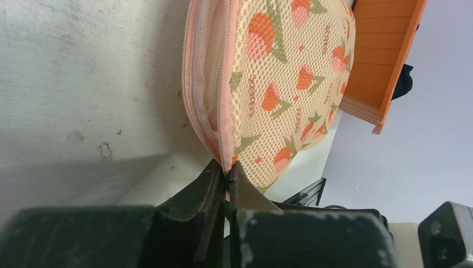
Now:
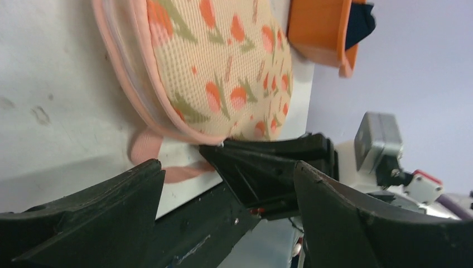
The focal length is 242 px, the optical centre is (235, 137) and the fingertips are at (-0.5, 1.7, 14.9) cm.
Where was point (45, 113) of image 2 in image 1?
[109, 149]
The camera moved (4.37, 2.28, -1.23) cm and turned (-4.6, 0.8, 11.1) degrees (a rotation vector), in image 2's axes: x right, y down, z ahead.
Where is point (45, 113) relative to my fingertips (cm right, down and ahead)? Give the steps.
Same point in image 1: (109, 149)
Lens distortion: small
Corrected for the turn = (109, 149) rotated by (4.6, -0.8, -11.1) degrees = (108, 154)
Shift in x = 108 − 45 = 63 px
Pixels from centre = 108 − 235 = -127 px
Depth = (focal length × move right − pixels from centre × move ahead) / shift = (242 × 4.37 − (-127) × (-1.23)) / 63 = (1057.54 − 156.21) / 63 = 901.33 / 63 = 14.3 cm
Right of the camera ≈ -11.4 cm
Down from the camera ≈ -1.4 cm
From the fingertips = (right, down, depth) − fingertips = (-11.4, -1.4, 14.3) − (-0.5, 1.7, 14.9) = (-10.9, -3.1, -0.6) cm
Between the fingers? no
